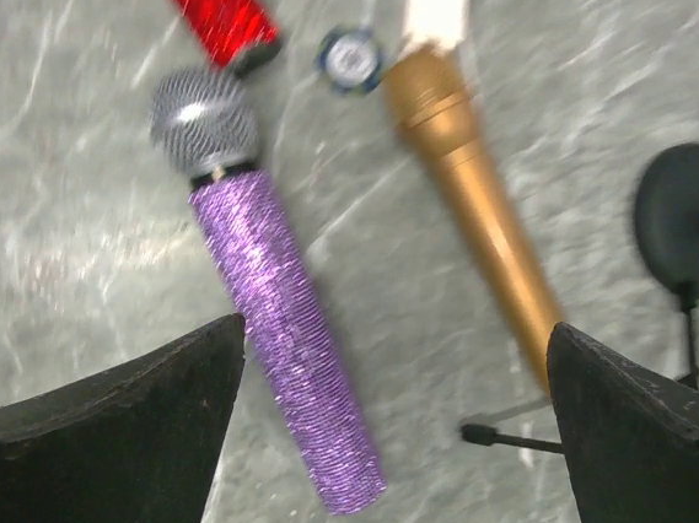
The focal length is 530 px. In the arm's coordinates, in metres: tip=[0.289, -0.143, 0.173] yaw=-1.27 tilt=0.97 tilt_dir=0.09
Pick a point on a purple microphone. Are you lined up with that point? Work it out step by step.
Purple microphone: at (202, 116)
Where the gripper would land if lowered straight down: (322, 309)
Offset right in the image ≈ -0.064 m
Offset up in the image ≈ 0.092 m
Image right, in the arm's axes = (cos(yaw), sin(yaw)) = (cos(-1.27), sin(-1.27)) = (0.296, -0.955)
Image up, in the arm's axes = (-sin(yaw), cos(yaw)) = (0.955, 0.296)
Move = offset right · image right + offset up · image up = -0.064 · (0.296, -0.955) + 0.092 · (0.955, 0.296) = (0.069, 0.088) m
Target = tip + move = (0.289, -0.143) + (0.069, 0.088) = (0.358, -0.055) m
Distance to move = √(0.069² + 0.088²) = 0.112 m
Lined up (within 0.02 m)? 0.112 ≥ 0.02, so no
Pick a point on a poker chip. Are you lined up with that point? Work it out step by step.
Poker chip: at (350, 59)
Where the gripper would land if lowered straight down: (322, 309)
Offset right in the image ≈ 0.012 m
Offset up in the image ≈ 0.146 m
Image right, in the arm's axes = (cos(yaw), sin(yaw)) = (cos(-1.27), sin(-1.27)) = (0.296, -0.955)
Image up, in the arm's axes = (-sin(yaw), cos(yaw)) = (0.955, 0.296)
Move = offset right · image right + offset up · image up = 0.012 · (0.296, -0.955) + 0.146 · (0.955, 0.296) = (0.143, 0.032) m
Target = tip + move = (0.289, -0.143) + (0.143, 0.032) = (0.432, -0.111) m
Distance to move = √(0.143² + 0.032²) = 0.147 m
Lined up (within 0.02 m)? 0.147 ≥ 0.02, so no
